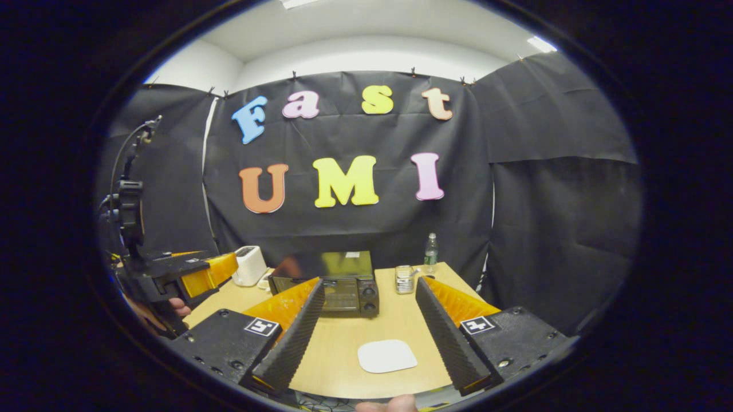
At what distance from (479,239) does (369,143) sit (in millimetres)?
988

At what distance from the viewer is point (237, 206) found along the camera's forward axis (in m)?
0.862

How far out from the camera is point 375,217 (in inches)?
39.80

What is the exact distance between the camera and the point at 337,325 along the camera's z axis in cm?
49.6

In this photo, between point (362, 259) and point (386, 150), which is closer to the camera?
point (362, 259)

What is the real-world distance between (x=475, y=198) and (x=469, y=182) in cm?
12.1

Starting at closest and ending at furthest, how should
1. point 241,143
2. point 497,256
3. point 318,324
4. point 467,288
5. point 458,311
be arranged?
point 458,311
point 318,324
point 467,288
point 241,143
point 497,256

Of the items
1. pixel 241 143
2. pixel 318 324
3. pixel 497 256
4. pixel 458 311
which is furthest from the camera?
pixel 497 256

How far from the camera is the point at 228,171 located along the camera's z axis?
83.1 centimetres

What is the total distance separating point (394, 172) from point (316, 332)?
94.4cm

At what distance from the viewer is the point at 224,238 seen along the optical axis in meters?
0.868

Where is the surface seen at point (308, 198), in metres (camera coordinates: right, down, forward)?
(-0.330, -0.076, 0.974)

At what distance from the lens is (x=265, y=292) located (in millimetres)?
641

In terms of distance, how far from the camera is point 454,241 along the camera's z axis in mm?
1039

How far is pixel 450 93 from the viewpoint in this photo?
985mm

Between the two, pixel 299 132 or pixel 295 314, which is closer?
pixel 295 314

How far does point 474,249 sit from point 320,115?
4.533 ft

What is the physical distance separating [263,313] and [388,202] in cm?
95.5

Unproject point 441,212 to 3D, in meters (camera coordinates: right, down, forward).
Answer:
(0.430, 0.010, 1.022)

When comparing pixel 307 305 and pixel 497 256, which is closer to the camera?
pixel 307 305

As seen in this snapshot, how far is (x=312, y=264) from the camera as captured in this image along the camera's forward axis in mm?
598

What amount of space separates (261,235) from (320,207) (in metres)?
0.389

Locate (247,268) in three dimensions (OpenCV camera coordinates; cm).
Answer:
(-55.0, 30.1, 66.4)
